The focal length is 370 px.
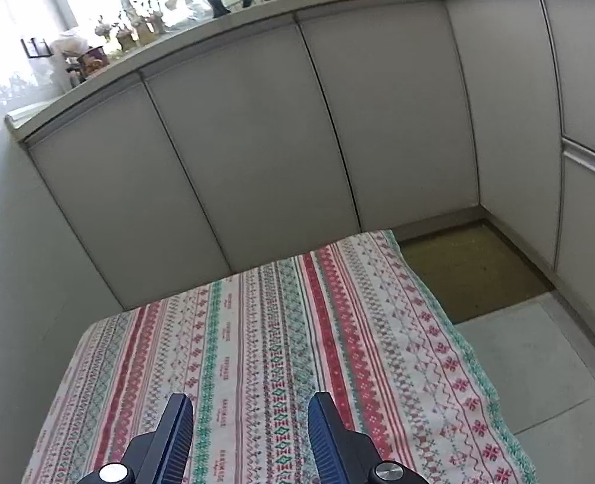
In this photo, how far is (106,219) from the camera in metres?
0.976

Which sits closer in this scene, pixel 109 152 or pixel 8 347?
pixel 8 347

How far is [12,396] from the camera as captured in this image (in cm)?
54.4

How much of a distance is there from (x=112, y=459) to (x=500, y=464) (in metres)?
0.435

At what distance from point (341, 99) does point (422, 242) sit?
51.4 cm

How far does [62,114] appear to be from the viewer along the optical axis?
31.91 inches

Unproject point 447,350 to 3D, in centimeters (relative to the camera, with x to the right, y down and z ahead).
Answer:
(17.2, 11.5, 37.7)

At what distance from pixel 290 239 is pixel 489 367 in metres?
0.647

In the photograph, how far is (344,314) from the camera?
1.553 feet

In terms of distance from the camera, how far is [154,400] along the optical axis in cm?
42.5

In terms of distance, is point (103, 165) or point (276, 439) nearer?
point (276, 439)

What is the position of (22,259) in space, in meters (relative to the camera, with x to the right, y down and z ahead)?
(-0.672, 0.014, 0.720)

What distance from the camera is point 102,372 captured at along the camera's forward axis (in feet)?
1.648

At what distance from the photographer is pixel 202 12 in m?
1.249

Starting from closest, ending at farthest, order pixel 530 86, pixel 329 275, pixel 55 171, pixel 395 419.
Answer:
pixel 395 419 → pixel 329 275 → pixel 530 86 → pixel 55 171

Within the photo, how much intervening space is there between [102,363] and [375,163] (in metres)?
0.828

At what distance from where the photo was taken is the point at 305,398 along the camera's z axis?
377mm

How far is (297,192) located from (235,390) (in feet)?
2.233

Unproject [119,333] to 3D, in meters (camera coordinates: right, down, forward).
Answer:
(-0.317, 0.156, 0.582)

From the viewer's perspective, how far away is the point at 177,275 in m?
1.089

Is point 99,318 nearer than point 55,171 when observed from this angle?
No

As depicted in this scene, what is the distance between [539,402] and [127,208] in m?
1.127

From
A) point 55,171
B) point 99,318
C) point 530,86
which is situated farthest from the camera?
point 99,318
